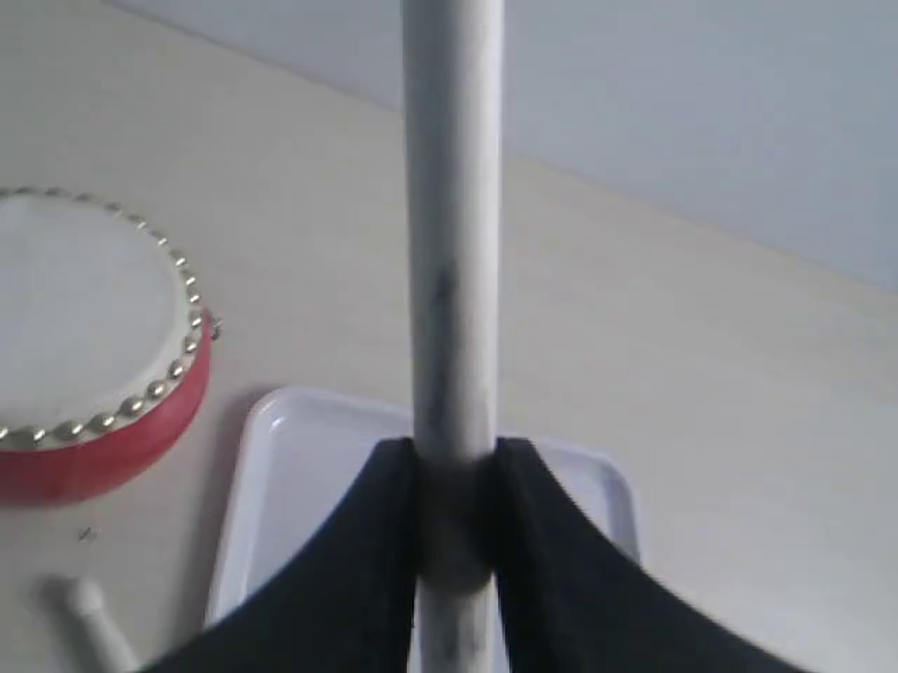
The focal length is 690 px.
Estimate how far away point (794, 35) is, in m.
0.51
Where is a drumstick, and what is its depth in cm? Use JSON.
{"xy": [86, 602], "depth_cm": 31.3}
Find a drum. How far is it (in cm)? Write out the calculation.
Location: (104, 318)
Edge pixels: (105, 202), (105, 490)
Size in pixels = 490 - 202 = 288 px
True size ≈ 12.6 cm
Distance = focal length × true size / size in pixels = 690 × 12.6 / 288 = 30.2 cm
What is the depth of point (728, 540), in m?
0.48
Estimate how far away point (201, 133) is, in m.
0.49
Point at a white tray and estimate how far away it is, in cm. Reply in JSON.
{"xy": [306, 442], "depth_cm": 39.7}
